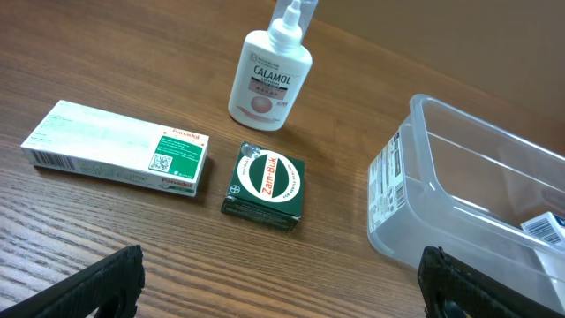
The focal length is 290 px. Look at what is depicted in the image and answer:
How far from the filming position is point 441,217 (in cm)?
19.7

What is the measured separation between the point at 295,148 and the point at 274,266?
0.432ft

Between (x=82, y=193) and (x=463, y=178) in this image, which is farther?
(x=463, y=178)

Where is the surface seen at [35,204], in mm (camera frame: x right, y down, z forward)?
(-170, 31, 195)

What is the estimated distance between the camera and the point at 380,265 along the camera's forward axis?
0.836ft

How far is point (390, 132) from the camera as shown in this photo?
392 mm

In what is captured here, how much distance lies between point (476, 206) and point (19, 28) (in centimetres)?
54.2

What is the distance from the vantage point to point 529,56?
545 millimetres

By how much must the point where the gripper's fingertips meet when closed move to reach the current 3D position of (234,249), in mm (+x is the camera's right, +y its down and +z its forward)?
(-36, 36, 125)

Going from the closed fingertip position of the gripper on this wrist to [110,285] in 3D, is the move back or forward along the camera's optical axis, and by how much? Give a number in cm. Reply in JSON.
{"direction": "back", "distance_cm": 1.8}

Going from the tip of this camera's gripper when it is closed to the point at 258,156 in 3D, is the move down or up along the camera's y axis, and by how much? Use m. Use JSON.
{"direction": "up", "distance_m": 0.036}

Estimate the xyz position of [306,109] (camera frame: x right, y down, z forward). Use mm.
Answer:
(30, -64, 364)

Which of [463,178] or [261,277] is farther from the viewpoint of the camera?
[463,178]

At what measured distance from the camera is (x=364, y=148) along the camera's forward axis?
0.351 meters

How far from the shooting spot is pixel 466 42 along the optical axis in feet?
1.784

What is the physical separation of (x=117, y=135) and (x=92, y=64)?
13.1 centimetres

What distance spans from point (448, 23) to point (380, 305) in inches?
20.60

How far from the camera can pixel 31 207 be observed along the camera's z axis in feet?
0.632

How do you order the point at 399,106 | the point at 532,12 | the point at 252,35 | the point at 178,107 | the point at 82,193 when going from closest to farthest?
1. the point at 82,193
2. the point at 252,35
3. the point at 178,107
4. the point at 399,106
5. the point at 532,12

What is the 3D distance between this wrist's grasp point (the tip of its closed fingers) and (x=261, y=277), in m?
0.132

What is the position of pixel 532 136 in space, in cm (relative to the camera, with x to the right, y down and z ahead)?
(47.7, -4.4, 54.1)

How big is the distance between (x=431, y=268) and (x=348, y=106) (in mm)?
330

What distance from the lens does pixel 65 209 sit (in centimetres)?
19.9

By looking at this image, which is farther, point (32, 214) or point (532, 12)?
point (532, 12)

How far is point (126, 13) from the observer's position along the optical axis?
367 millimetres

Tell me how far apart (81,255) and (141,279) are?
0.125 m

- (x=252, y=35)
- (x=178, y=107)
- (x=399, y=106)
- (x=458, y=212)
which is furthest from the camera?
(x=399, y=106)
